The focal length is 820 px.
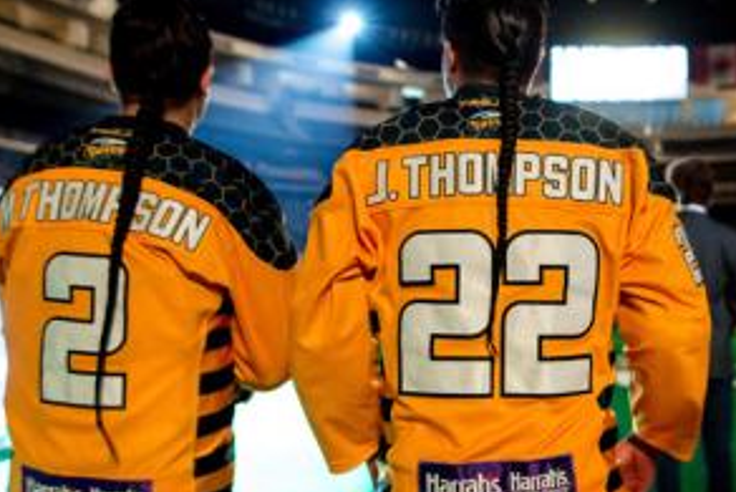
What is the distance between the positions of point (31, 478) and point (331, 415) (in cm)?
73

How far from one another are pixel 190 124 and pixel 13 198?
436 millimetres

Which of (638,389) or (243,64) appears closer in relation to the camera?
(638,389)

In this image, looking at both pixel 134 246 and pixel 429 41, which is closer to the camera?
pixel 134 246

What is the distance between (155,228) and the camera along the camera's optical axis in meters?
1.98

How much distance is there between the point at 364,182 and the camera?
1783mm

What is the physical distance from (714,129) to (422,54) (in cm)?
1089

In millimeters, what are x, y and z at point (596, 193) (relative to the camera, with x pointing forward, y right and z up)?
(1680, 484, 113)

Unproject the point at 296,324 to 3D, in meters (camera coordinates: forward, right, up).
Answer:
(1.81, -0.14, -0.17)

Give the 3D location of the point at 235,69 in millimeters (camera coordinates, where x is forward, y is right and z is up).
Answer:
(26754, -3897, 5448)

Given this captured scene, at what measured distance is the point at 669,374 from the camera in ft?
5.62

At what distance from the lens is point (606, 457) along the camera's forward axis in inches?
66.8

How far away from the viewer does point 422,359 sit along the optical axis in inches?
67.3

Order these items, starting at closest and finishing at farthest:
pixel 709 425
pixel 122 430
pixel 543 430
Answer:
pixel 543 430 < pixel 122 430 < pixel 709 425

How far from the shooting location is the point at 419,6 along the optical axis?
2605 cm

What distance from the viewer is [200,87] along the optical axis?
2217 millimetres

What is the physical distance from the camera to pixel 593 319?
168cm

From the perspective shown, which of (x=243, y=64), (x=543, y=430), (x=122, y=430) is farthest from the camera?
(x=243, y=64)

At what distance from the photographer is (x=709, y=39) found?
2540cm

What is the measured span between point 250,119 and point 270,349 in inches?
1002

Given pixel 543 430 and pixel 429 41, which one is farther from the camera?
pixel 429 41

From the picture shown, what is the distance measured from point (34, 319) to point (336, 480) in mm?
5250

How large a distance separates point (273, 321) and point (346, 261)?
394mm
